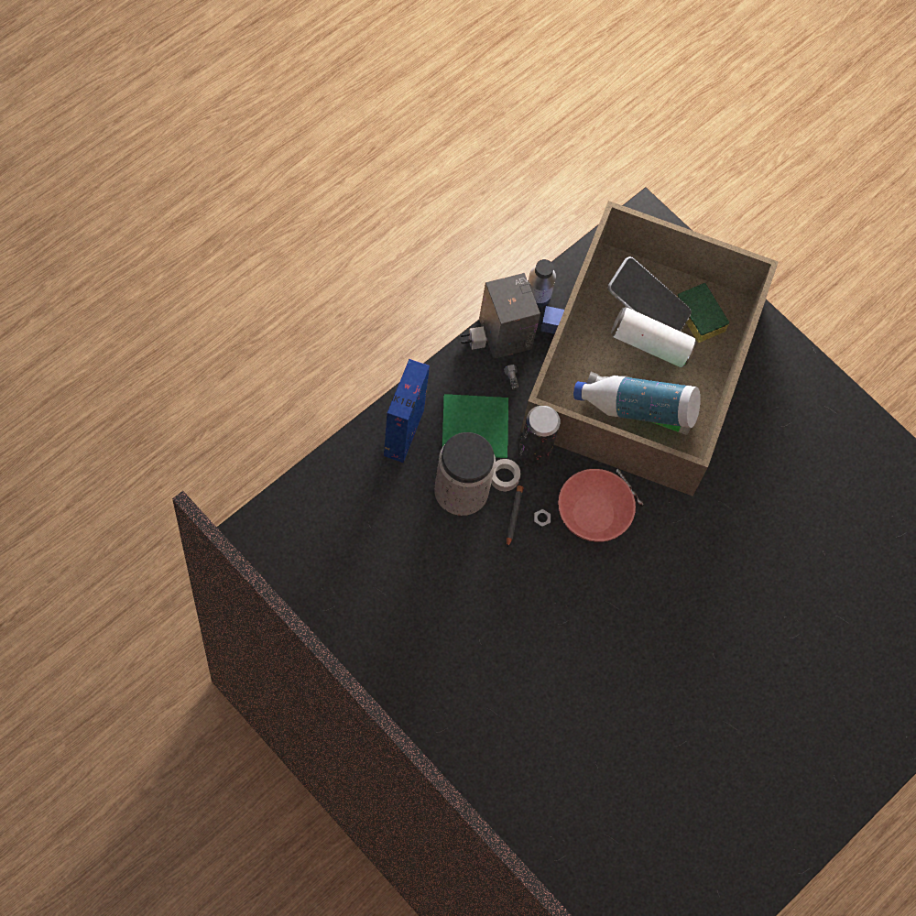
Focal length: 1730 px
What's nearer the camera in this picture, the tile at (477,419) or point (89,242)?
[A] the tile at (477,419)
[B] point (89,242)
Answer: [A]
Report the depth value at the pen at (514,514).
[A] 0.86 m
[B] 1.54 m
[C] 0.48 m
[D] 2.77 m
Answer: [D]
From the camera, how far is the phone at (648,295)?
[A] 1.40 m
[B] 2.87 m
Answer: [B]
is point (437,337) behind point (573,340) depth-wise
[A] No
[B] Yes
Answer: [B]
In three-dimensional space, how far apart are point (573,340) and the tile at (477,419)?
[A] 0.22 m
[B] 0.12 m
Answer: [A]
